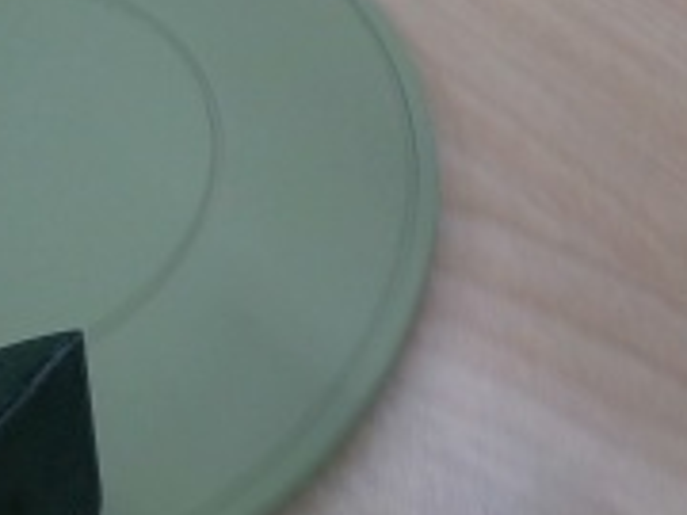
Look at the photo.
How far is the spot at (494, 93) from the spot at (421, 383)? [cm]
6.6 cm

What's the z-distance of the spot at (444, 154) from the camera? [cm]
16.9 cm

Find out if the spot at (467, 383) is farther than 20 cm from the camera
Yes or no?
No

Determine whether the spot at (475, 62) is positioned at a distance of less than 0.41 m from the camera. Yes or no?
Yes

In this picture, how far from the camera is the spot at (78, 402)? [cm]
8.6 cm

